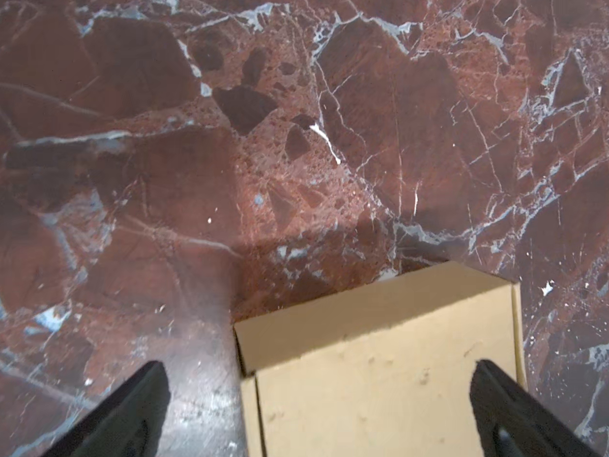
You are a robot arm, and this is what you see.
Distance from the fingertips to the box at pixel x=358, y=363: 6 centimetres.
